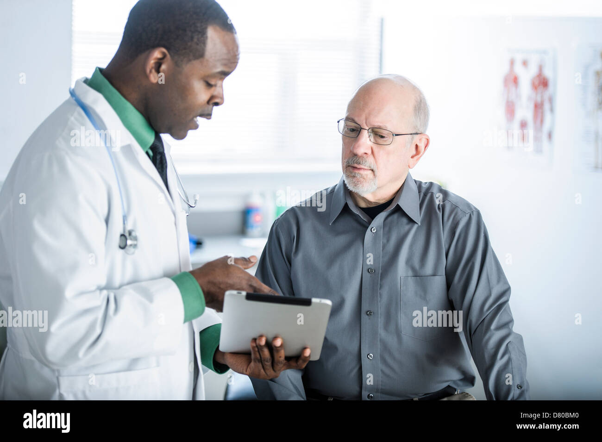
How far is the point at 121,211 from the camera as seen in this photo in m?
0.85

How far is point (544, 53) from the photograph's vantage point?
2402 mm

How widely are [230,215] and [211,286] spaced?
1.65 metres

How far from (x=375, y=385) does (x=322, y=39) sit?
1843 millimetres

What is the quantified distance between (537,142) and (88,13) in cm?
209

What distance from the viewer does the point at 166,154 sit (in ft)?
3.34

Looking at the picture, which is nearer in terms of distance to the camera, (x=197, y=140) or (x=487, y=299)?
(x=487, y=299)

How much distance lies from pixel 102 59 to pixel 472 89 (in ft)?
5.57

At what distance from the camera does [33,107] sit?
6.55ft

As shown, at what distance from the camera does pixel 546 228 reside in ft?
8.05

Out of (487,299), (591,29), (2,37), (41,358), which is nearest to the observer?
(41,358)

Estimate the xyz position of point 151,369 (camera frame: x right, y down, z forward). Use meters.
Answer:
(-0.26, 0.26, 0.92)

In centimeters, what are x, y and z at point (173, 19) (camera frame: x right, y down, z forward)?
(-21, -33, 85)

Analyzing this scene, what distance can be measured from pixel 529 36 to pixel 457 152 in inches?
24.5

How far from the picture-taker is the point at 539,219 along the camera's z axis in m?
2.46

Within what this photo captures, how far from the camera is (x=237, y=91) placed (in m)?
2.50

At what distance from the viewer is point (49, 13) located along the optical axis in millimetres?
1979

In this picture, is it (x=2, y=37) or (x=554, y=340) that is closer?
(x=2, y=37)

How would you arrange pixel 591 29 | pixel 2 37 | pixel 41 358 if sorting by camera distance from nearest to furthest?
1. pixel 41 358
2. pixel 2 37
3. pixel 591 29

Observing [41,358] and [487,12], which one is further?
[487,12]

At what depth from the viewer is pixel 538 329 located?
2469 millimetres

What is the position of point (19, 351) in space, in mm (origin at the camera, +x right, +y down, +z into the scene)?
(-498, 231, 917)

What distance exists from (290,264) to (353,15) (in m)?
1.68
